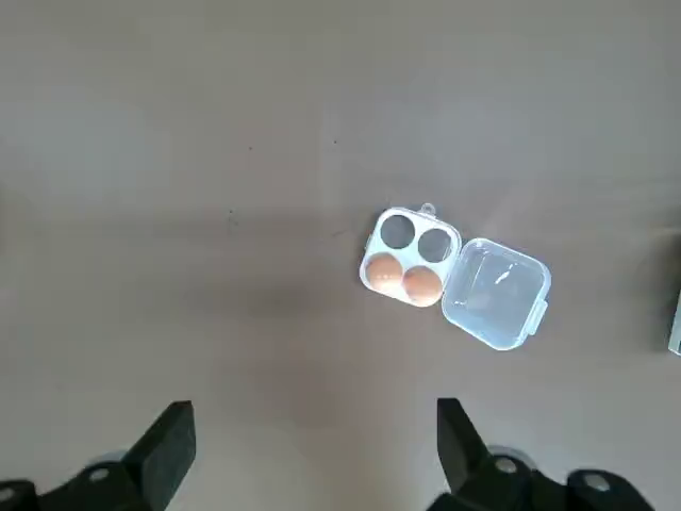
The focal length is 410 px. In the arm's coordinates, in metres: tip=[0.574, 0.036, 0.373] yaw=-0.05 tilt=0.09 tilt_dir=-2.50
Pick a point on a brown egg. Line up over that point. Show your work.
Brown egg: at (421, 282)
Spot straight below the gripper: (356, 250)
Error right in the image ≈ 0.074 m
Error up in the image ≈ -0.026 m
Image right, in the arm's axes = (cos(yaw), sin(yaw)) = (cos(-0.05), sin(-0.05)) = (0.999, -0.050)
Image up, in the arm's axes = (-sin(yaw), cos(yaw)) = (0.050, 0.999)
Move = error right × image right + error up × image up = 0.074 × (0.999, -0.050) + (-0.026) × (0.050, 0.999) = (0.073, -0.030) m
Goal = tip + move = (0.574, 0.036) + (0.073, -0.030) = (0.647, 0.006) m
Distance to move = √(0.073² + (-0.030)²) = 0.079 m
Already lined up (within 0.02 m)? 0.079 ≥ 0.02, so no
